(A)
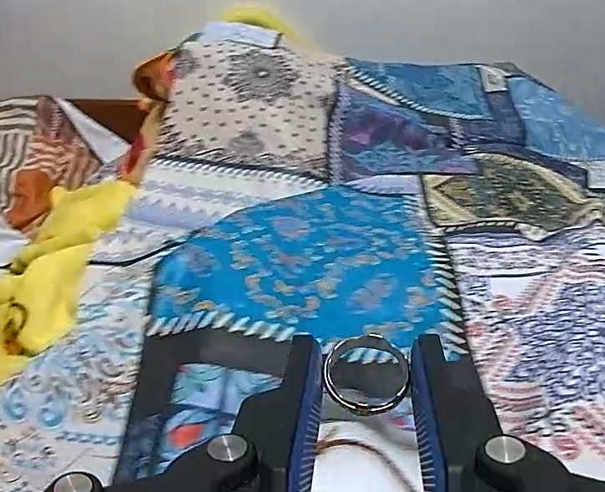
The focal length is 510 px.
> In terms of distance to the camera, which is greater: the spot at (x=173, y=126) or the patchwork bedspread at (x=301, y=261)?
the spot at (x=173, y=126)
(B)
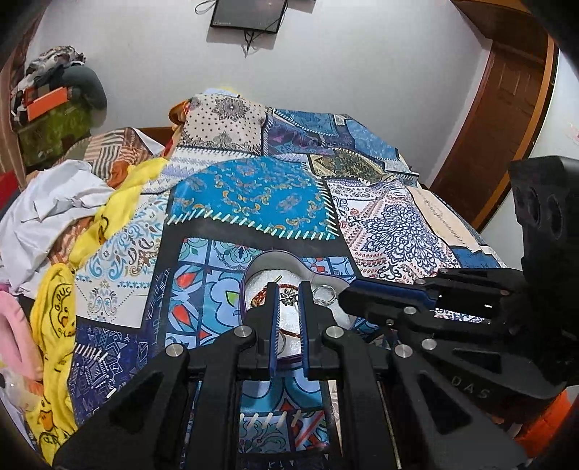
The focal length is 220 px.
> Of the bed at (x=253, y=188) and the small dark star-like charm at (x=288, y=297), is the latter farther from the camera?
no
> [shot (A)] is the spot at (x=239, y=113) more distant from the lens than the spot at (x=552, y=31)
no
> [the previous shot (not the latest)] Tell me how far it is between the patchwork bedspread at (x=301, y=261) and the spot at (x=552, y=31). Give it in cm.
approx. 152.8 cm
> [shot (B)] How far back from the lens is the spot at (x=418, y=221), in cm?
approx. 28.4 cm
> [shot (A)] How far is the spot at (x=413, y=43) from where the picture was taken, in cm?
approx. 148.7 cm
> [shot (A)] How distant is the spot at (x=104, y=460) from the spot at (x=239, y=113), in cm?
approx. 47.7 cm
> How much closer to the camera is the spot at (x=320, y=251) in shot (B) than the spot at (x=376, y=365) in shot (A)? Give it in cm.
6.8 cm
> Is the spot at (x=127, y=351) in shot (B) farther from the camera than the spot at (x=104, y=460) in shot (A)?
no
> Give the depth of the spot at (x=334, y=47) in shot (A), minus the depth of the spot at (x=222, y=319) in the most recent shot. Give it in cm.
131.7 cm
